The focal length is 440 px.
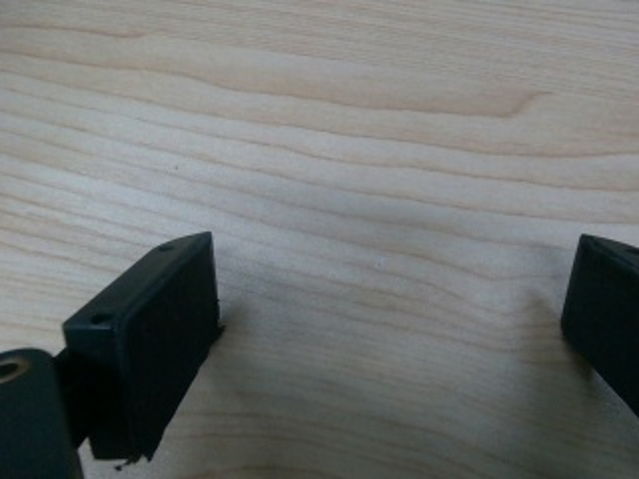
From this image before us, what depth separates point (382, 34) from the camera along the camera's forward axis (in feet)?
0.478

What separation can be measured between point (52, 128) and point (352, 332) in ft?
0.357

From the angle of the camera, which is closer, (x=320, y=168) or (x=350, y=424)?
(x=350, y=424)

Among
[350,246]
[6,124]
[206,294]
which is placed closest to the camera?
[206,294]

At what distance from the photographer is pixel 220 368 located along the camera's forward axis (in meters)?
0.098

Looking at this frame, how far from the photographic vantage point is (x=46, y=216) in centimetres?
12.0

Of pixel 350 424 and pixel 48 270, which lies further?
pixel 48 270

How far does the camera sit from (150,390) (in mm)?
67

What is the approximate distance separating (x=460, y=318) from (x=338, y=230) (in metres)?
0.037

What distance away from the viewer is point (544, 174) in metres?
0.116

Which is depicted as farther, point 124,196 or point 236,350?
point 124,196

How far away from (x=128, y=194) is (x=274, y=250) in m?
0.045

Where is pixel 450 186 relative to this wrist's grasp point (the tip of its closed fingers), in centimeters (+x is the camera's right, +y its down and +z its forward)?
(2.0, -2.1, 0.4)

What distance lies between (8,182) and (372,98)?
106mm

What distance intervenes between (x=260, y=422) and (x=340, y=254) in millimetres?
42

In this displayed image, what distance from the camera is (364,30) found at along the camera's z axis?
14.7 cm

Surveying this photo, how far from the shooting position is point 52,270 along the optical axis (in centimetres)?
11.2

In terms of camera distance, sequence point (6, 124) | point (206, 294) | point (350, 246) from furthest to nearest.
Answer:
1. point (6, 124)
2. point (350, 246)
3. point (206, 294)

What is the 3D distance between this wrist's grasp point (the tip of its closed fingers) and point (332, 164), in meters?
0.032

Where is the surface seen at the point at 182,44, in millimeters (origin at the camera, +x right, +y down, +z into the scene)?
(-46, -66, 149)

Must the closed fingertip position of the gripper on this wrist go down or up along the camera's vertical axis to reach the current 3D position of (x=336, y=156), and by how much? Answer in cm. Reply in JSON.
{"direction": "up", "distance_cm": 3.0}

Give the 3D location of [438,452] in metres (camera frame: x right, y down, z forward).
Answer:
(0.024, 0.043, 0.087)

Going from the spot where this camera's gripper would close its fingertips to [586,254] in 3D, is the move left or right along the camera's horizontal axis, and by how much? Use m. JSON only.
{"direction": "right", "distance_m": 0.034}

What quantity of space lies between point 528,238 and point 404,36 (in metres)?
0.082

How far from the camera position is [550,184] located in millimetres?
114

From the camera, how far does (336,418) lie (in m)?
0.091

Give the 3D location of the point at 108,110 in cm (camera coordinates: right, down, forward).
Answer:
(-6.4, -4.0, 13.7)
